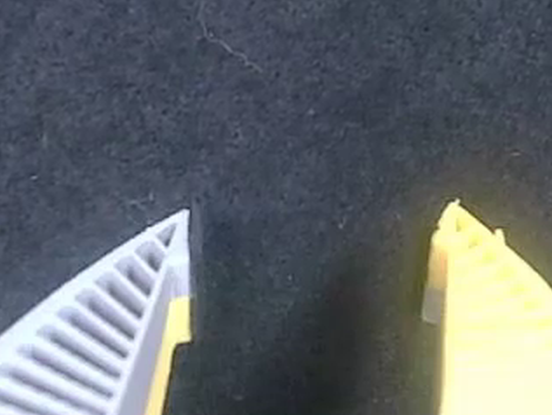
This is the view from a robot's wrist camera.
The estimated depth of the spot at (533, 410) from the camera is 8.9 centimetres.
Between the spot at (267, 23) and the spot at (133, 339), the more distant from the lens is the spot at (267, 23).
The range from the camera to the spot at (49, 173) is 13.7 centimetres.
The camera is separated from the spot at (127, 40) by 13.7 centimetres.
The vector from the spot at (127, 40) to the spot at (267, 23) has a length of 2.6 centimetres.
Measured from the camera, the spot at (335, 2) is 14.7 centimetres away.
